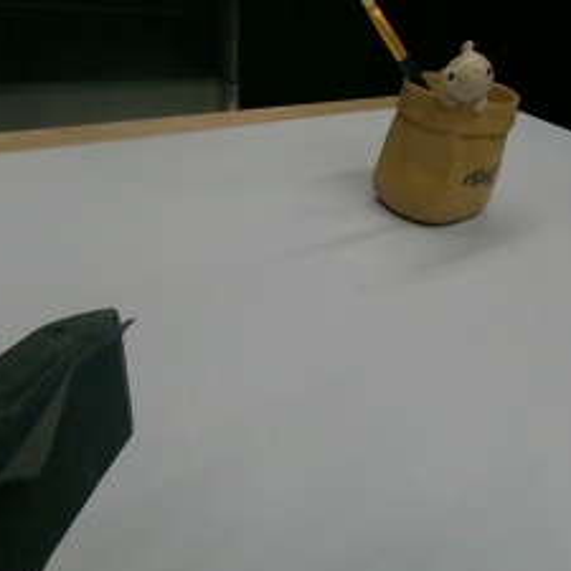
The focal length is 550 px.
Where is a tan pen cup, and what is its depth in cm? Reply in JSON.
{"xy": [440, 156], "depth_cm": 32.7}
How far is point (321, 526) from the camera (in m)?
0.170
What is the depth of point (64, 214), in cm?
30.9
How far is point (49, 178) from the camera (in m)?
0.341
